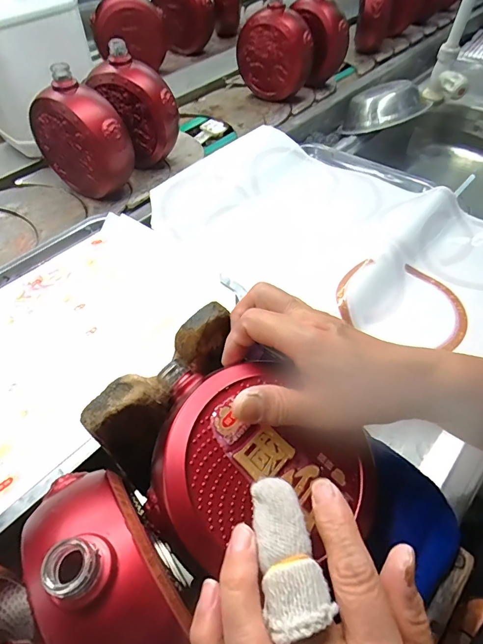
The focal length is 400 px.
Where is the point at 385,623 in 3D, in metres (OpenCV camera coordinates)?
(0.060, 0.125, 0.164)

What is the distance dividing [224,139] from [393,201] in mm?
327

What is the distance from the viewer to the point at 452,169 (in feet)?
2.572

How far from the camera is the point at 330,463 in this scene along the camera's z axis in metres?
0.242

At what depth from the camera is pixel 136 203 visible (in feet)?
1.824

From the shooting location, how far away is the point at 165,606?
189mm

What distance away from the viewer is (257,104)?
29.76 inches

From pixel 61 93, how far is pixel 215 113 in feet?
1.134

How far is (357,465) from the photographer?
9.73 inches

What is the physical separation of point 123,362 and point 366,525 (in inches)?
9.54

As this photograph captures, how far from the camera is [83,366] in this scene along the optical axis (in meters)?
0.366

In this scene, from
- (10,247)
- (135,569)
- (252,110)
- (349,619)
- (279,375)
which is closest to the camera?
(349,619)

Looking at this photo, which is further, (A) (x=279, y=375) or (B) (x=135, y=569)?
(A) (x=279, y=375)

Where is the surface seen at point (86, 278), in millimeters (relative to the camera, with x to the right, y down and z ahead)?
(-174, -49, 445)

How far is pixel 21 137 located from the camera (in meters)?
0.589

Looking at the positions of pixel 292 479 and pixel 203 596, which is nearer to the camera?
pixel 203 596

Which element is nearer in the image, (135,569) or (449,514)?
(135,569)

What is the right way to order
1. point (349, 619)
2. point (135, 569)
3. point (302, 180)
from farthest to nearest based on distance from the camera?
1. point (302, 180)
2. point (135, 569)
3. point (349, 619)

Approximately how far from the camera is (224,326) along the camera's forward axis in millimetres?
285

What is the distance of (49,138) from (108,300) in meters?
0.267

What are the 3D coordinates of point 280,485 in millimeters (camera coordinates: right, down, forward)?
(19, 81, 197)

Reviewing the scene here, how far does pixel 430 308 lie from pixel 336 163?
0.313 metres

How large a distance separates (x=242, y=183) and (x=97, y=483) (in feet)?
1.587
